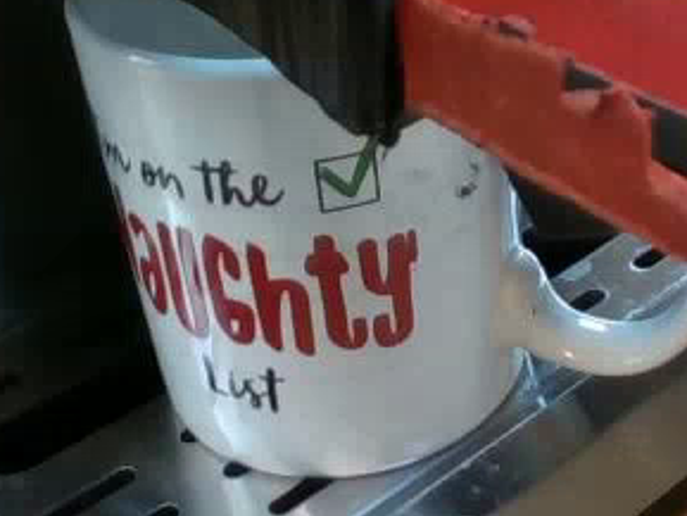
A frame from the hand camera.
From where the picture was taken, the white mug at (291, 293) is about 26.3 cm away.
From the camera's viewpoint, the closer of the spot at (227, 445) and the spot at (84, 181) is the spot at (227, 445).
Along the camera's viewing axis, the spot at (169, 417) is 31.5 cm out.
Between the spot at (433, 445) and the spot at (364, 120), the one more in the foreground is the spot at (364, 120).
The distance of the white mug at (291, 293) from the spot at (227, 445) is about 4.8 cm.
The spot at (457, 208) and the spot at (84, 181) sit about 12.0 cm from each other.
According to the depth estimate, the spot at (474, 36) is 14.3 cm from the camera.
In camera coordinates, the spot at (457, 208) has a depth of 26.2 cm.
